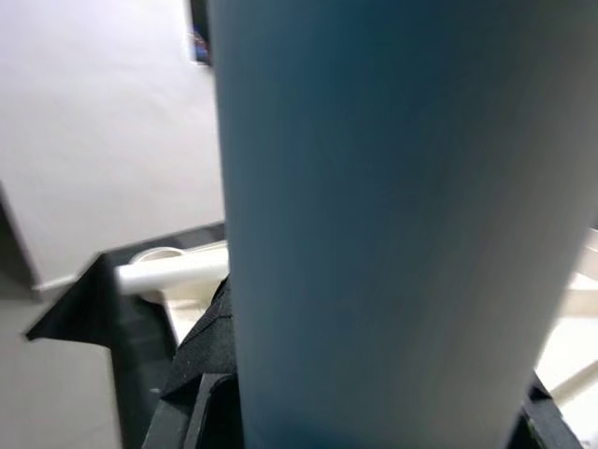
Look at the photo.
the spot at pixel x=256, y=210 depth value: 52 millimeters
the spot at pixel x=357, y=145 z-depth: 43 millimeters
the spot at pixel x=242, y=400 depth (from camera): 62 millimeters
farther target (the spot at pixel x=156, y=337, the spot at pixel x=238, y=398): the spot at pixel x=156, y=337
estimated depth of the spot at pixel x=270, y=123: 46 millimeters
